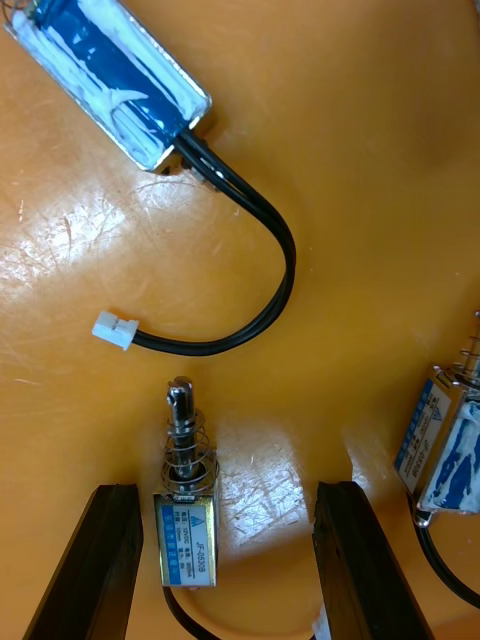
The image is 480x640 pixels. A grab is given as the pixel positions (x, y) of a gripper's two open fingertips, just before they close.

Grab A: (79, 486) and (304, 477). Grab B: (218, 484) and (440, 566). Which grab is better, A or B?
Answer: A

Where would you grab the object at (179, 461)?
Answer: [[114, 473], [265, 467]]

